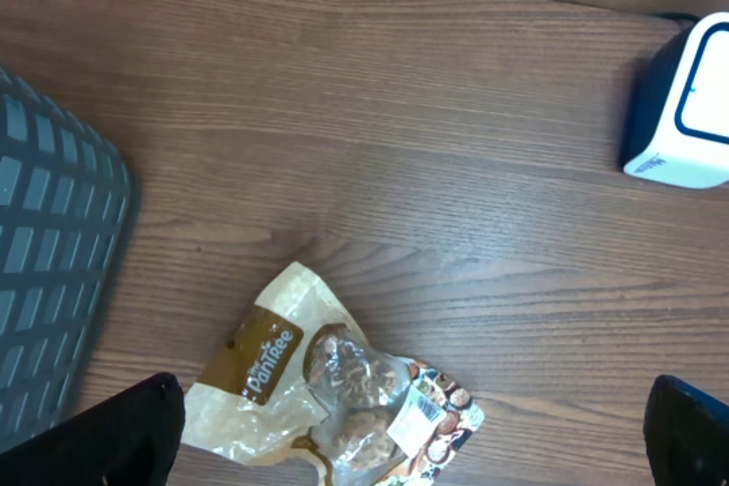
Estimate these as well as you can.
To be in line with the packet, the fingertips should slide 0.09 meters to the left.
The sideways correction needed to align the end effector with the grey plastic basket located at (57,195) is 0.22 meters to the left.
